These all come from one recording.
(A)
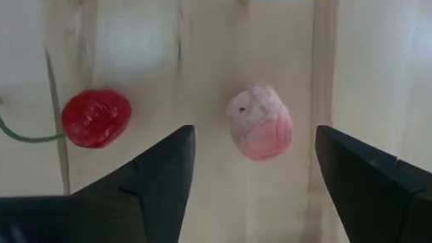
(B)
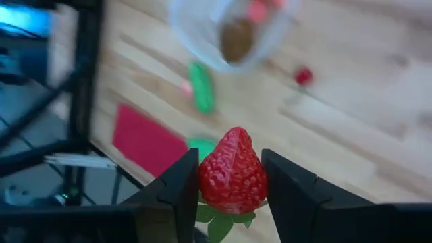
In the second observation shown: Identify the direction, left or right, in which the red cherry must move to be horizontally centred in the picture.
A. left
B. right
A. left
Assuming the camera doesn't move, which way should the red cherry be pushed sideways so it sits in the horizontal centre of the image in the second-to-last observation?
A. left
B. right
B. right
